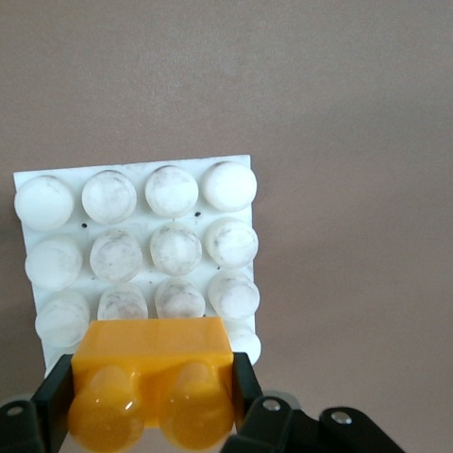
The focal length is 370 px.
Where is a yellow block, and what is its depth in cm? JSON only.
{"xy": [151, 373], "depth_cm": 13.9}
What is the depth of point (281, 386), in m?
0.246
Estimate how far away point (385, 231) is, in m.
0.235
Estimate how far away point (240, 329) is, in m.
0.210
